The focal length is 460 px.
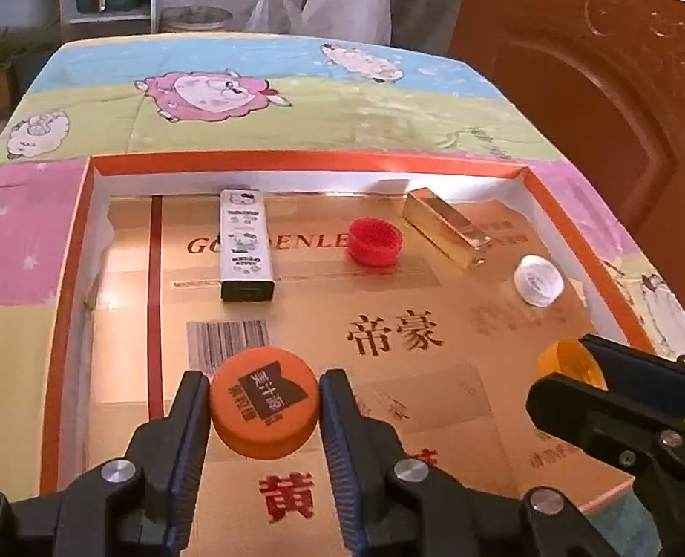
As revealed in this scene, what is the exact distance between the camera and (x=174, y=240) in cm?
23.4

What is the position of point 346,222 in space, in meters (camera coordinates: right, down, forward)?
(0.002, -0.033, 0.273)

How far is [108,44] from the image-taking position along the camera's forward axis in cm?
41.8

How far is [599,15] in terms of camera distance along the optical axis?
22.69 inches

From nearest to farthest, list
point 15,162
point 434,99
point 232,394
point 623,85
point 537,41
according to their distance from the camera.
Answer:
point 232,394 → point 15,162 → point 434,99 → point 623,85 → point 537,41

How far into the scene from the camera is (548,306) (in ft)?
0.84

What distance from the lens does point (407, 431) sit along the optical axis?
0.19m

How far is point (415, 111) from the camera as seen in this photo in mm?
418

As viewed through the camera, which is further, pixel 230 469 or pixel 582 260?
pixel 582 260

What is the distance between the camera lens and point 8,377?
0.511 ft

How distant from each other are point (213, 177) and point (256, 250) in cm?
6.5

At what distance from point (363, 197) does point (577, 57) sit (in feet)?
2.06

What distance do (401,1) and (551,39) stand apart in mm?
900

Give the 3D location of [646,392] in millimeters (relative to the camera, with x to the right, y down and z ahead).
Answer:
(112, 41, 135)

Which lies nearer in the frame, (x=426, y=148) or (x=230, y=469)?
(x=230, y=469)

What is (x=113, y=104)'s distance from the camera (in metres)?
0.32

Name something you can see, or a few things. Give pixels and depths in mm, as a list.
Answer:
- shallow cardboard tray (67, 310): 164 mm
- dark label (263, 403): 113 mm
- cartoon sheep cloth (212, 95): 360 mm
- red cap (375, 240): 251 mm
- white cap (538, 281): 252 mm
- gold box (445, 228): 264 mm

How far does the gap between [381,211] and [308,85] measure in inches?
7.55
